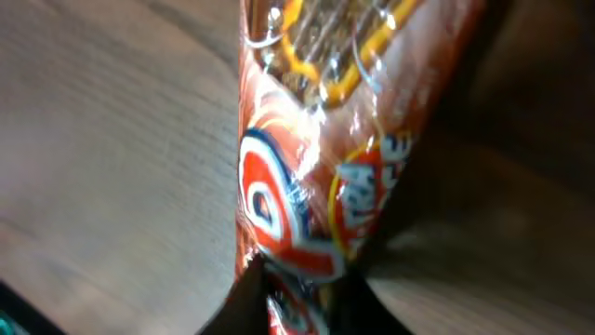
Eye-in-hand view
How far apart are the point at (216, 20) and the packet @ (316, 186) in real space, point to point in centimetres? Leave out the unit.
5.0
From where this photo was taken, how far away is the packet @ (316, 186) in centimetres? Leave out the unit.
6.3
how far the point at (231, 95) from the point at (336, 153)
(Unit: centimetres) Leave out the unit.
4.0
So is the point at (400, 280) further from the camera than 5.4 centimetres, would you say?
yes
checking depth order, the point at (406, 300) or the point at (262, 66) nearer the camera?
point at (262, 66)
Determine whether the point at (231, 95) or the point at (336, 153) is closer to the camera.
point at (336, 153)
